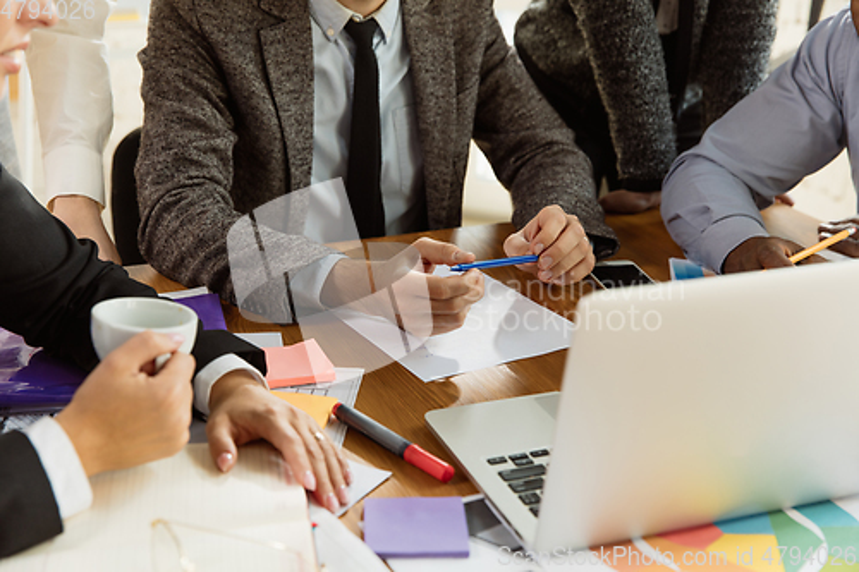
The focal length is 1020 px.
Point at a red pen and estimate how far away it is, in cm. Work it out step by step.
Position in the image: (394, 442)
Edge pixels: (334, 406), (452, 476)
Span in the image = √((452 - 334)² + (476 - 406)²) = 137 px
Physical span ≈ 12.5 cm
Depth = focal length · physical span / span in the image = 1020 · 12.5 / 137 = 93.1 cm
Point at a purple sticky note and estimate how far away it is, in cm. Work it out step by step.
Position in the image: (416, 528)
Edge pixels: (365, 524), (468, 531)
Span in the image = √((468 - 365)² + (531 - 524)²) = 103 px
Physical span ≈ 8.3 cm
Depth = focal length · physical span / span in the image = 1020 · 8.3 / 103 = 82.2 cm
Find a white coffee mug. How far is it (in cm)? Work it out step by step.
Position in the image: (140, 320)
Edge pixels: (90, 323), (196, 322)
Span in the image = √((196 - 90)² + (323 - 322)²) = 106 px
Physical span ≈ 8.7 cm
Depth = focal length · physical span / span in the image = 1020 · 8.7 / 106 = 83.7 cm
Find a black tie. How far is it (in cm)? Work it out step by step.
Position in the image: (365, 136)
Edge pixels: (363, 21), (366, 237)
Span in the image = √((366 - 363)² + (237 - 21)²) = 216 px
Physical span ≈ 33.2 cm
Depth = focal length · physical span / span in the image = 1020 · 33.2 / 216 = 156.8 cm
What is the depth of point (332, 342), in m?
1.139
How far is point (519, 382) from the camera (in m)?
1.064
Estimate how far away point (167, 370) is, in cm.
79.6
